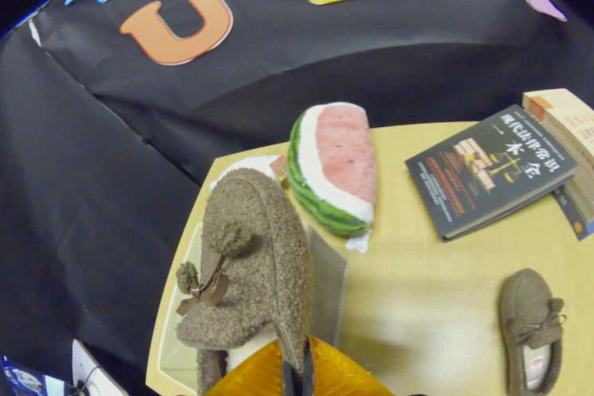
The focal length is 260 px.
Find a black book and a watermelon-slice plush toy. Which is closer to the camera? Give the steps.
Black book: at (501, 163), depth ~ 29.9 cm
Watermelon-slice plush toy: at (332, 156), depth ~ 37.6 cm
Compare the depths: 29.9 < 37.6
Closer: black book
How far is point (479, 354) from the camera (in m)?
0.255
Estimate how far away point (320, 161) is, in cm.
37.8
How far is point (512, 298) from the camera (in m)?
0.244
